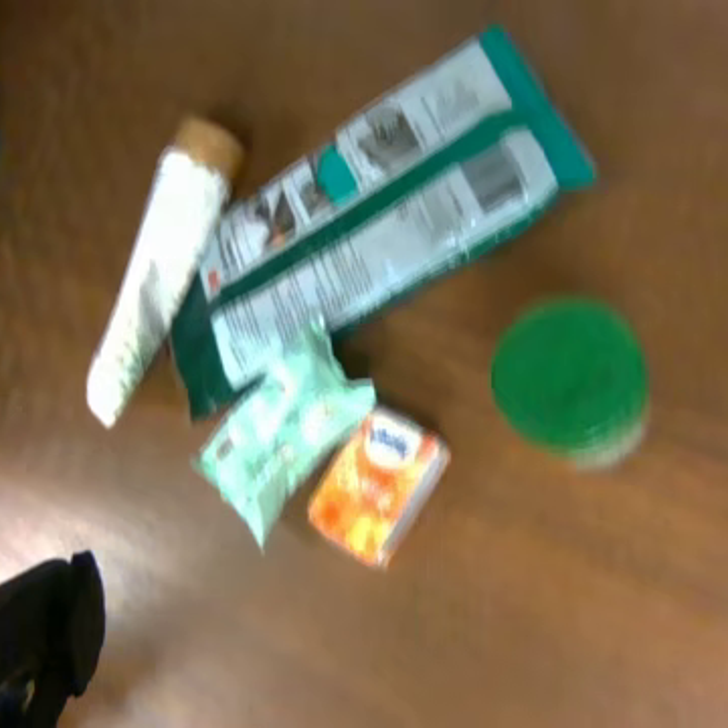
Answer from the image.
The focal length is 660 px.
Along the viewing direction, how far away is the barcode at pixel <492, 178>? Tell me briefly.
Answer:
Looks like 15.4 inches.
Can I get the width of the barcode at pixel <492, 178>? Tell me briefly.
Answer:
Around 1.2 inches, I'd say.
What's the distance to the small crinkly green packet at pixel <304, 407> from the camera position? Answer in a sentence.
Answer:
I'd say 14.7 inches.
Distance between the small orange tissue pack at pixel <389, 464> and the small crinkly green packet at pixel <304, 407> please
Tell me briefly.
Answer:
Somewhere around 2.3 inches.
Judging by the image, how wide do you think the small orange tissue pack at pixel <389, 464> is? Tell me briefly.
Answer:
Close to 2.2 inches.
From this vantage point, how far off is the small orange tissue pack at pixel <389, 464>? Tell me briefly.
Answer:
14.3 inches or so.
